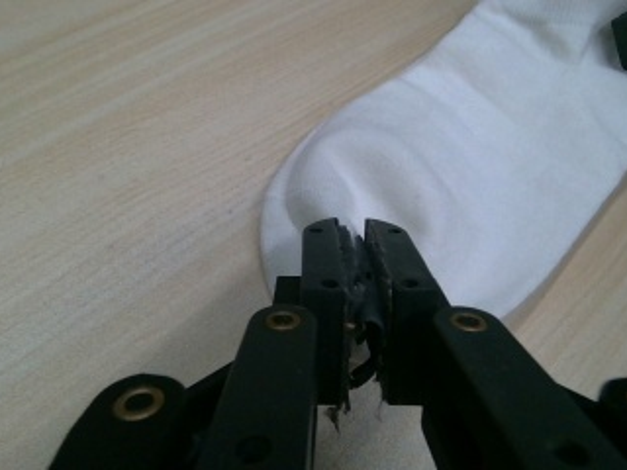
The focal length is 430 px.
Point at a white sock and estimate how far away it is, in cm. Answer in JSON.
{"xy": [481, 153], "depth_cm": 14.8}
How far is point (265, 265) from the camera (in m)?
0.117
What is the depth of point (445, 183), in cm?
12.9
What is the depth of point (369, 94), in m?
0.151
